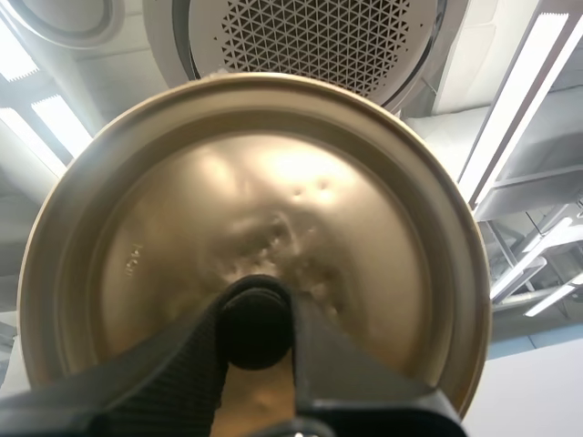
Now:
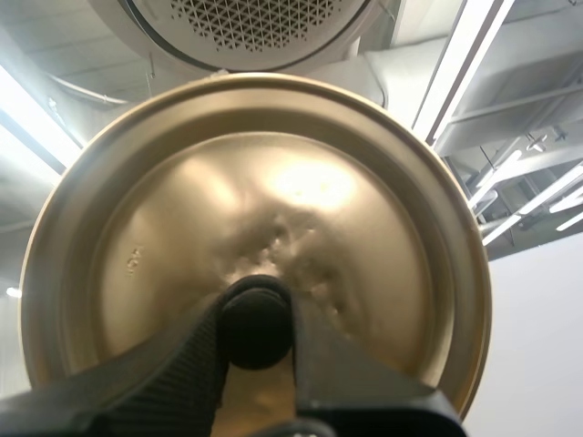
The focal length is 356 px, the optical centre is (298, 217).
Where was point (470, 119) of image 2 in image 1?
[514, 185]
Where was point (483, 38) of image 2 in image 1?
[526, 109]
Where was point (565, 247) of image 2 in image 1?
out of view
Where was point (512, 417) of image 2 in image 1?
out of view
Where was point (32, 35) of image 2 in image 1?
[110, 99]
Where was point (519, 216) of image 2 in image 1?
[573, 286]
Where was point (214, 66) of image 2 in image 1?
hidden
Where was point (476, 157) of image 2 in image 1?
[522, 222]
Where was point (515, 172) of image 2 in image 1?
[565, 239]
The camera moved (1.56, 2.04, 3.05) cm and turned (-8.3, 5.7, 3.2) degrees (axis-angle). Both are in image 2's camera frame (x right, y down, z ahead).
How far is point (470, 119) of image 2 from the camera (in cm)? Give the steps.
In image 1: (514, 185)
Lens distortion: small
Corrected for the turn = (514, 185) rotated by (8.3, -5.7, -3.2) degrees = (469, 124)
Parallax in y = 124 - 119 = 5 px, too small to triangulate
Depth ≈ 180.9 cm
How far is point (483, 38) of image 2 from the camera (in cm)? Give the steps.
In image 1: (526, 109)
Lens distortion: small
Corrected for the turn = (526, 109) rotated by (8.3, -5.7, -3.2) degrees = (482, 46)
Parallax in y = 46 - 38 = 8 px, too small to triangulate
Depth ≈ 134.9 cm
